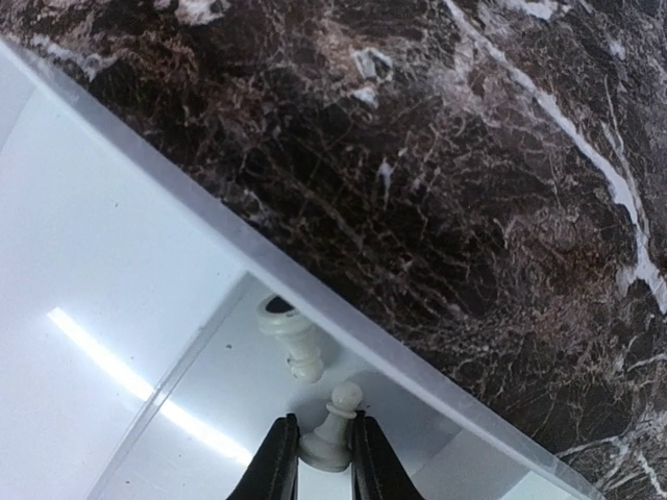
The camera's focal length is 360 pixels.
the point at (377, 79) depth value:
87 millimetres
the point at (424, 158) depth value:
89 millimetres
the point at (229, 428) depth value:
94 millimetres
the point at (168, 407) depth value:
93 millimetres
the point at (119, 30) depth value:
84 millimetres
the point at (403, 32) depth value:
86 millimetres
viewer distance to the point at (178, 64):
86 millimetres
